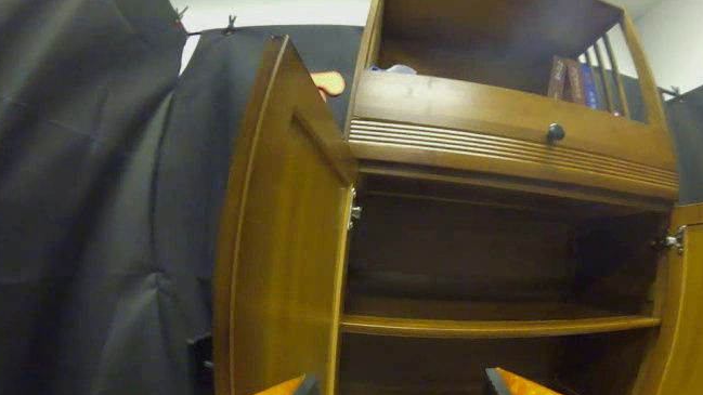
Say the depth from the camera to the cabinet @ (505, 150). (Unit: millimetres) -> About 443 millimetres
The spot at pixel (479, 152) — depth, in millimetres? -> About 445 millimetres
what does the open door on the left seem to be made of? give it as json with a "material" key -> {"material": "wood"}
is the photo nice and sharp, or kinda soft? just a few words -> a bit soft and grainy
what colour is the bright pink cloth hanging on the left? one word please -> black
